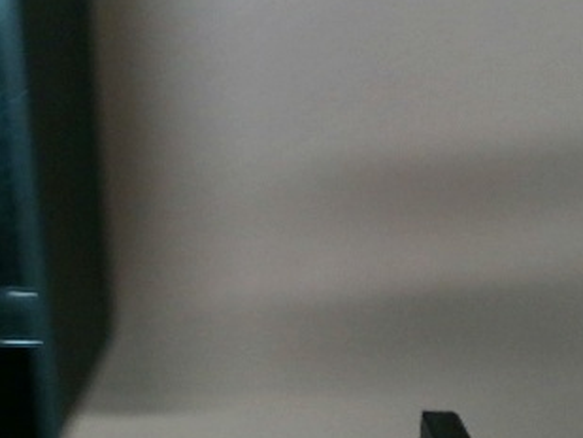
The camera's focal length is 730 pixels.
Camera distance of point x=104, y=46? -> 0.32 m
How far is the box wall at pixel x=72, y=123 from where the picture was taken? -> 0.29 m
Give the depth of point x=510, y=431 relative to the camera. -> 0.35 m
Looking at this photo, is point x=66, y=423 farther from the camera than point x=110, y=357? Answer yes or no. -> no
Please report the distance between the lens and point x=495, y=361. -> 0.34 m
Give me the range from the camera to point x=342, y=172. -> 0.33 m
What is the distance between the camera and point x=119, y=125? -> 0.33 m
